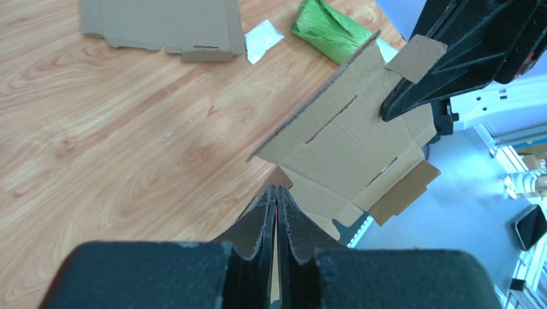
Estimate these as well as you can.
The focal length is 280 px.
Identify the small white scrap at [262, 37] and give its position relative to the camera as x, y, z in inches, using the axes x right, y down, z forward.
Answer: (-1.1, -8.7, 20.0)
